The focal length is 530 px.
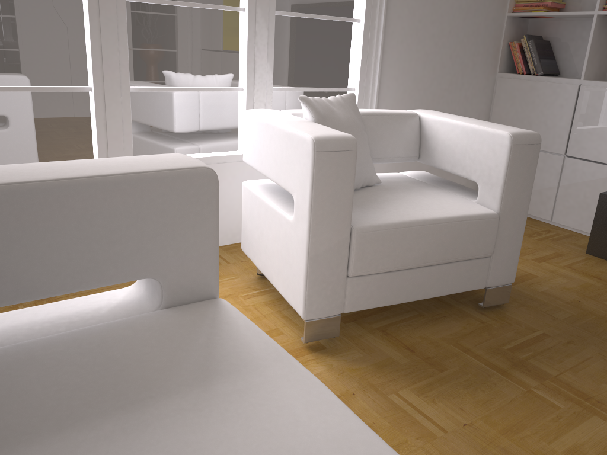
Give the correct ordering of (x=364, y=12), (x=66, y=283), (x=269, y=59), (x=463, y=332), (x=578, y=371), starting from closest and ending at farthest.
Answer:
(x=66, y=283)
(x=578, y=371)
(x=463, y=332)
(x=269, y=59)
(x=364, y=12)

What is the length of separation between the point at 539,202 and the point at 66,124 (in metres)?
3.18

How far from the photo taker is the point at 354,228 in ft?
6.50

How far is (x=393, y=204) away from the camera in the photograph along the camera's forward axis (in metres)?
2.26

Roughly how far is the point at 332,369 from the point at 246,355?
0.94 m

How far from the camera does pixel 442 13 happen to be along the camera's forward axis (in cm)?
353

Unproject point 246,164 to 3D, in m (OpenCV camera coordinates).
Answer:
(-0.33, -0.29, 3.00)

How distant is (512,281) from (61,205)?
6.67 feet

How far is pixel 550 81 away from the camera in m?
3.67

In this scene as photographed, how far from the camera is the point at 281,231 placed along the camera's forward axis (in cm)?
214

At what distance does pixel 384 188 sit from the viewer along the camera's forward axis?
8.23 feet

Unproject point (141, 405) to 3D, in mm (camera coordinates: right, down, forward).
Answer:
(-280, 326, 907)

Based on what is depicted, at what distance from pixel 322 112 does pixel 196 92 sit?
0.86 metres

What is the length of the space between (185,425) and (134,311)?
47cm

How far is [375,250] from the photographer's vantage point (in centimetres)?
203

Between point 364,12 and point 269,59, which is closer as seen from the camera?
point 269,59

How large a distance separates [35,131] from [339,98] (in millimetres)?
1395

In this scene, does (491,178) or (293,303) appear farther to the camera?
(491,178)

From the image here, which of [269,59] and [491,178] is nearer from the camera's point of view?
[491,178]

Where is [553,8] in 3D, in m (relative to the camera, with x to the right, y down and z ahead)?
(1.80, -1.50, 3.79)

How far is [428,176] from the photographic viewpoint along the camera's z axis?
9.37 feet

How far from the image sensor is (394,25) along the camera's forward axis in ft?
10.9

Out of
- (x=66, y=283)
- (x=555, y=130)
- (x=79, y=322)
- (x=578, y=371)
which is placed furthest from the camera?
(x=555, y=130)
